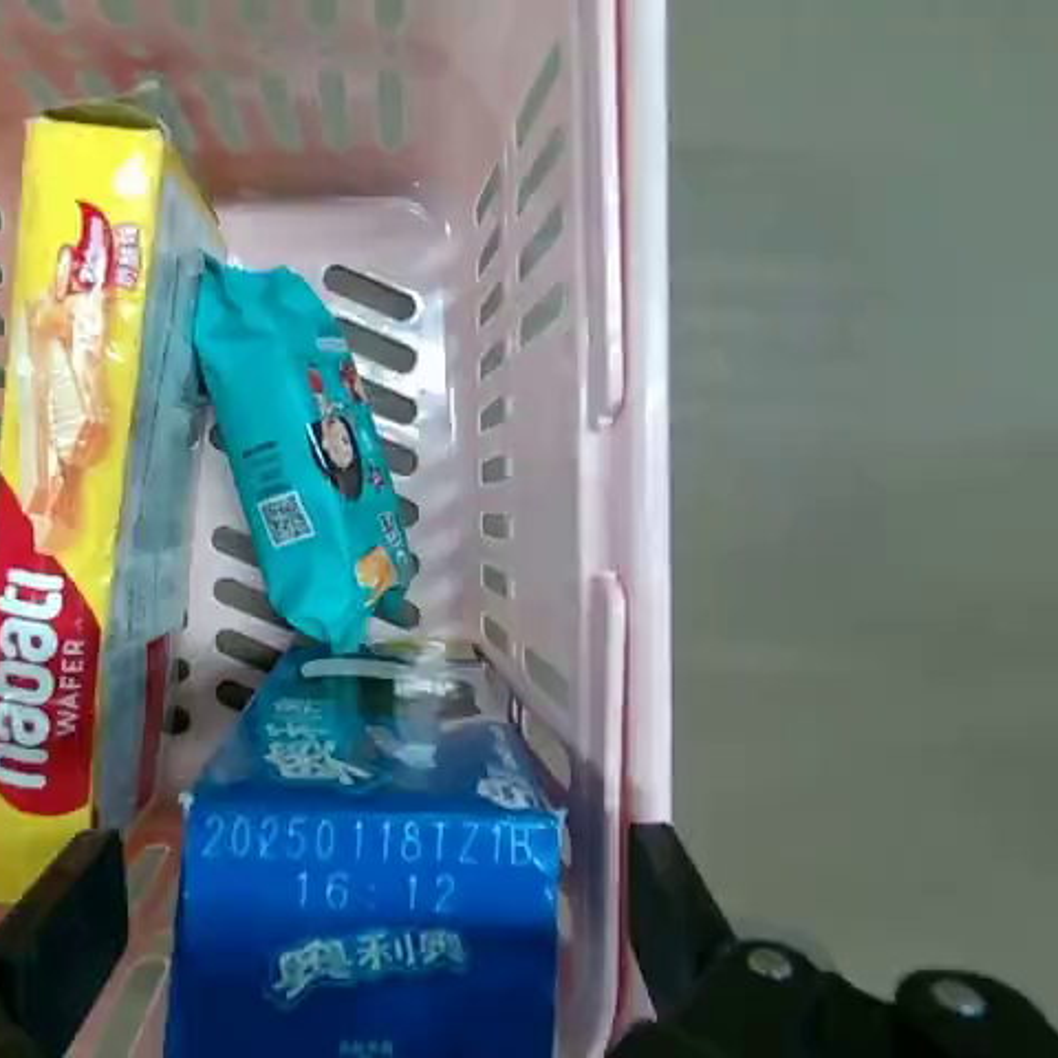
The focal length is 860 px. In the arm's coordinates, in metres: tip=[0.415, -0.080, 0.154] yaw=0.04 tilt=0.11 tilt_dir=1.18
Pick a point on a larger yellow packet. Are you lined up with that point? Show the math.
Larger yellow packet: pixel (65, 488)
Going straight down, the gripper lands at: (383, 831)
Gap right in the image: about -0.076 m
Gap up in the image: about 0.066 m
Image right, in the arm's axes = (cos(yaw), sin(yaw)) = (cos(0.04), sin(0.04)) = (0.999, 0.040)
Image up, in the arm's axes = (-sin(yaw), cos(yaw)) = (-0.040, 0.999)
Move = gap right * image right + gap up * image up = -0.076 * (0.999, 0.040) + 0.066 * (-0.040, 0.999) = (-0.079, 0.063) m
Goal = tip + move = (0.415, -0.080) + (-0.079, 0.063) = (0.336, -0.017) m
Length of the move = sqrt((-0.079)^2 + 0.063^2) = 0.101 m
Lined up (within 0.02 m)? 0.101 >= 0.02, so no
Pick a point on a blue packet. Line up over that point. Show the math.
Blue packet: pixel (366, 871)
Going straight down, the gripper lands at: (383, 831)
Gap right in the image: about -0.002 m
Gap up in the image: about 0.004 m
Image right, in the arm's axes = (cos(yaw), sin(yaw)) = (cos(0.04), sin(0.04)) = (0.999, 0.040)
Image up, in the arm's axes = (-sin(yaw), cos(yaw)) = (-0.040, 0.999)
Move = gap right * image right + gap up * image up = -0.002 * (0.999, 0.040) + 0.004 * (-0.040, 0.999) = (-0.002, 0.004) m
Goal = tip + move = (0.415, -0.080) + (-0.002, 0.004) = (0.413, -0.076) m
Length of the move = sqrt((-0.002)^2 + 0.004^2) = 0.004 m
Lined up before moving (within 0.02 m)? 0.004 < 0.02, so yes
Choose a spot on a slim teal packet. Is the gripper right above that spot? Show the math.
Slim teal packet: pixel (307, 472)
Going straight down, the gripper lands at: (383, 831)
Gap right in the image: about -0.023 m
Gap up in the image: about 0.071 m
Image right, in the arm's axes = (cos(yaw), sin(yaw)) = (cos(0.04), sin(0.04)) = (0.999, 0.040)
Image up, in the arm's axes = (-sin(yaw), cos(yaw)) = (-0.040, 0.999)
Move = gap right * image right + gap up * image up = -0.023 * (0.999, 0.040) + 0.071 * (-0.040, 0.999) = (-0.026, 0.070) m
Goal = tip + move = (0.415, -0.080) + (-0.026, 0.070) = (0.389, -0.010) m
Length of the move = sqrt((-0.026)^2 + 0.070^2) = 0.075 m
Lined up (within 0.02 m)? 0.075 >= 0.02, so no
